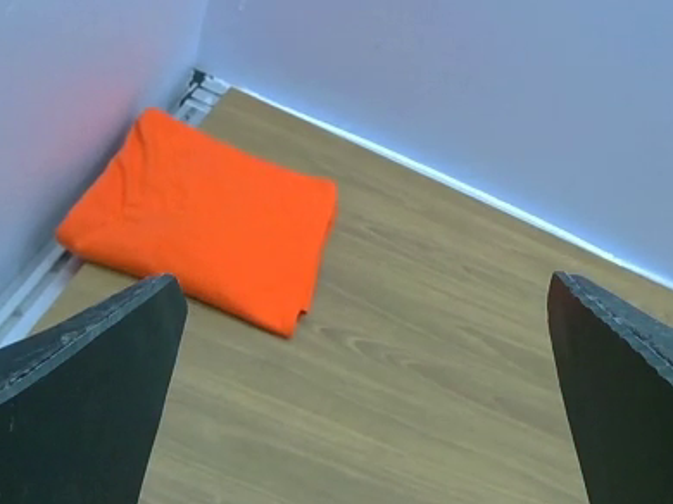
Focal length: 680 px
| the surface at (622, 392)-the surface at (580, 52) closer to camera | the surface at (622, 392) |
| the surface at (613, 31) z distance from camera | 29 inches |
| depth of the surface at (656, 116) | 31 inches |
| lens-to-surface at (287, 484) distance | 21 inches |
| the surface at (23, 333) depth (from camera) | 23 inches |
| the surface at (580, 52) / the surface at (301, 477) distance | 22 inches |
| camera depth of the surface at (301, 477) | 22 inches |
